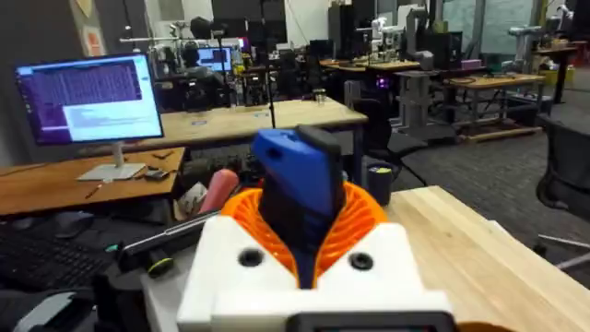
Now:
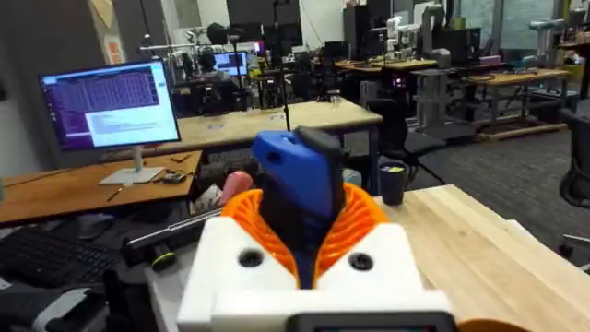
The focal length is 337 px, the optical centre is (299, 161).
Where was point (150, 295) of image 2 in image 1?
[145, 303]
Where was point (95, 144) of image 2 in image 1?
[73, 138]
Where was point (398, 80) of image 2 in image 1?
[382, 81]
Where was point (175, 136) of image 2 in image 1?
[158, 132]
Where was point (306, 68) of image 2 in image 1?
[291, 66]
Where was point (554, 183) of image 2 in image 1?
[530, 185]
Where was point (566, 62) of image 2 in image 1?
[542, 67]
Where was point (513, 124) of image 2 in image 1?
[491, 127]
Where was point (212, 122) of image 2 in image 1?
[195, 118]
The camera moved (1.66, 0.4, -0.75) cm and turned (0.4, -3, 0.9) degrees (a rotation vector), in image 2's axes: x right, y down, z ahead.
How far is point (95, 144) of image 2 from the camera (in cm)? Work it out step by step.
Match in image 1: (73, 138)
Lens distortion: small
Without the rotation = (73, 138) rotated by (-0.4, 3, -0.9) degrees = (98, 144)
Shift in x = 98 - 95 = 3 px, too small to triangulate
Estimated depth ≈ 160.5 cm
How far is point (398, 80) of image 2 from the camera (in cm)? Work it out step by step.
Match in image 1: (382, 81)
Lens distortion: small
Without the rotation = (382, 81) rotated by (-0.4, 3, -0.9) degrees = (400, 81)
Shift in x = 400 - 398 = 2 px, too small to triangulate
Estimated depth ≈ 449.1 cm
